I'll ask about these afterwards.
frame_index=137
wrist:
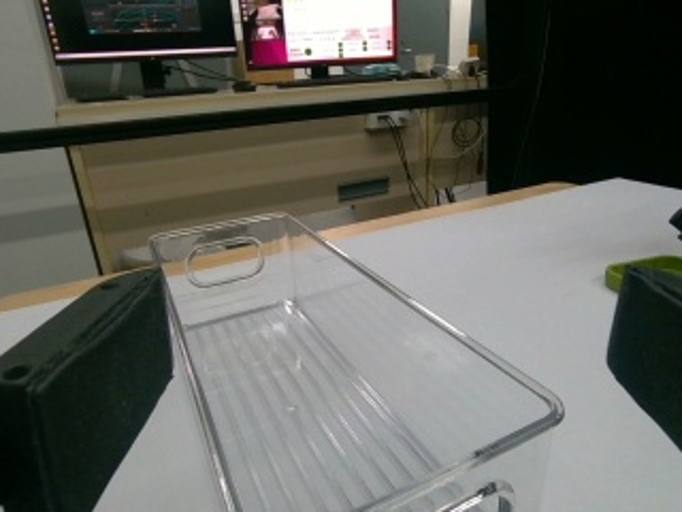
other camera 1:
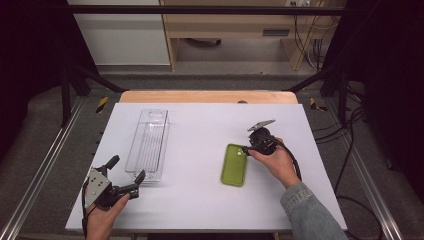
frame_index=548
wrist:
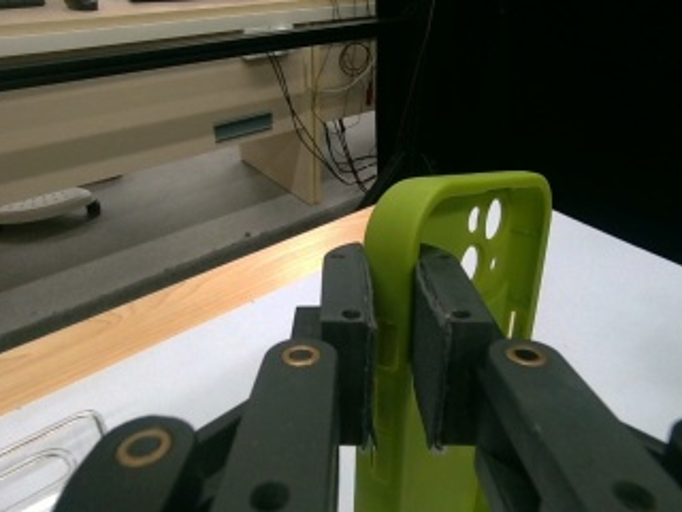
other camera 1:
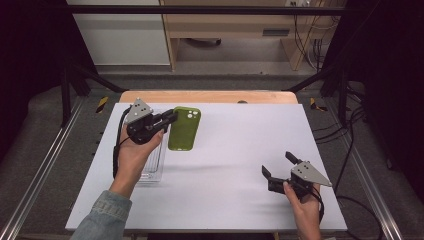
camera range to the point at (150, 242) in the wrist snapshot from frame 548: 165 centimeters.
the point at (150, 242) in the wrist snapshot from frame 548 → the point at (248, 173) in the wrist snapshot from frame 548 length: 61 centimeters.
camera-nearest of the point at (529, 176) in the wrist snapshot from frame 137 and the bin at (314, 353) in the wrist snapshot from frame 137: The bin at (314, 353) in the wrist snapshot from frame 137.
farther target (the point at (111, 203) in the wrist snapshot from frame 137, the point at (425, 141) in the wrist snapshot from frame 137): The point at (425, 141) in the wrist snapshot from frame 137.
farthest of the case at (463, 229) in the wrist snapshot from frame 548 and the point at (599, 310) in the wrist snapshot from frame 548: The point at (599, 310) in the wrist snapshot from frame 548.
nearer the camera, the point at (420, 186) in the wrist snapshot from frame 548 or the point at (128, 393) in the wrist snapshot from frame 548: The point at (420, 186) in the wrist snapshot from frame 548.
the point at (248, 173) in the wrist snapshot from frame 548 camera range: 209 centimeters.
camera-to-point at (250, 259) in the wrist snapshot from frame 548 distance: 54 centimeters.
